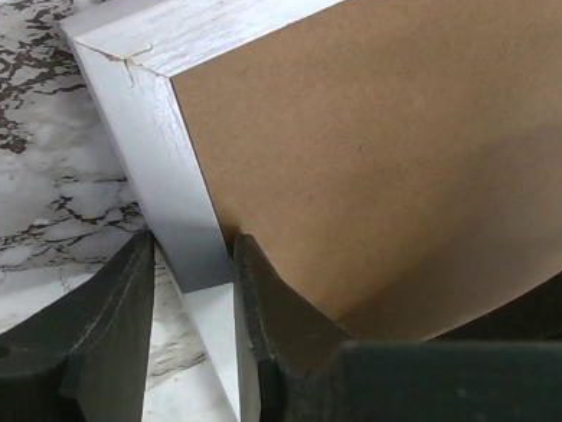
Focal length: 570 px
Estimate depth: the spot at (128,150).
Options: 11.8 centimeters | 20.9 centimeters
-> 11.8 centimeters
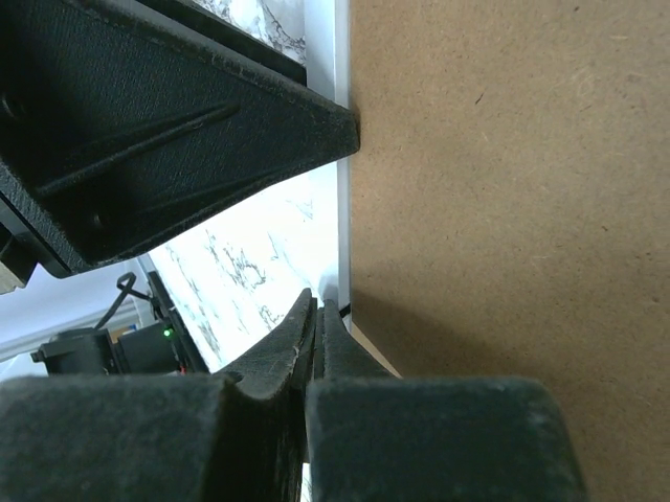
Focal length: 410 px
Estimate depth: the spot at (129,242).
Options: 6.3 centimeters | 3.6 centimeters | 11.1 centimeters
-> 11.1 centimeters
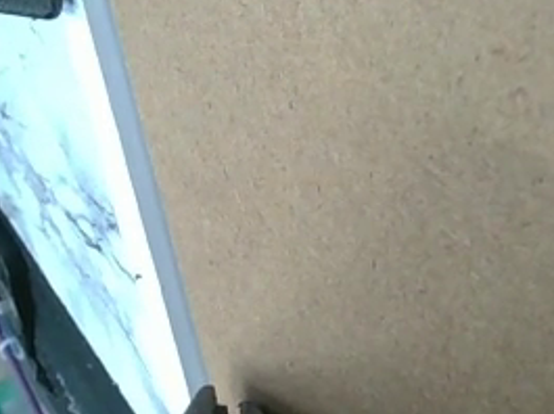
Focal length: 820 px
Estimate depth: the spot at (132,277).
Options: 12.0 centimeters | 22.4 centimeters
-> 22.4 centimeters
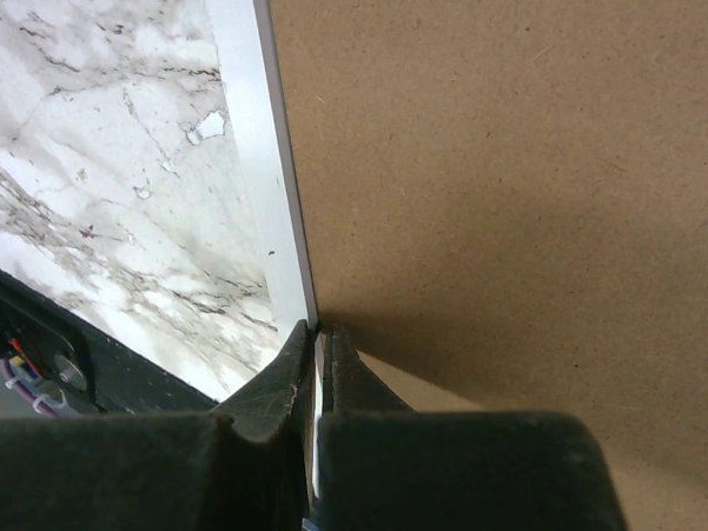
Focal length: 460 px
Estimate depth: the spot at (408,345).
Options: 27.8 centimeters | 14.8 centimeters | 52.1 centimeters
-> 14.8 centimeters
